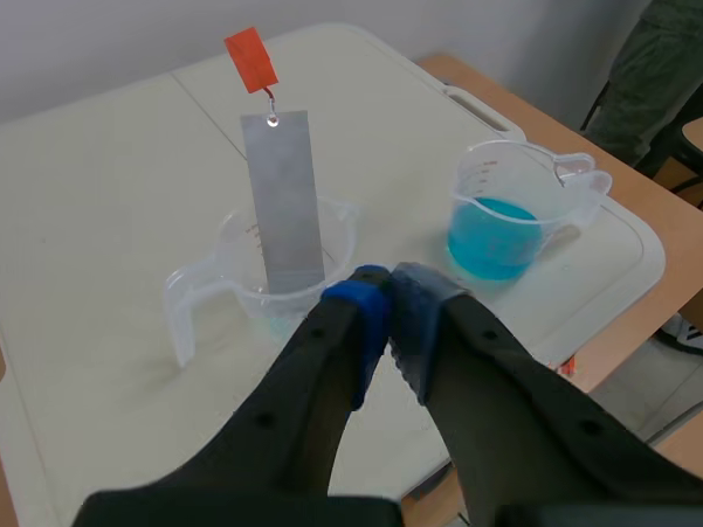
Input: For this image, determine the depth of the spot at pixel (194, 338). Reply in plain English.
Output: From where the picture was taken, the spot at pixel (194, 338) is about 35 centimeters away.
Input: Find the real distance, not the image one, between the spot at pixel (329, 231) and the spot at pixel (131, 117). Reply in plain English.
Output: Measured point to point, the spot at pixel (329, 231) and the spot at pixel (131, 117) are 34 centimeters apart.
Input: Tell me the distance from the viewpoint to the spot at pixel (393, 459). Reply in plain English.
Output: Relative to the camera, the spot at pixel (393, 459) sits at a depth of 30 centimeters.
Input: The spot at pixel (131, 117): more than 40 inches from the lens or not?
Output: No
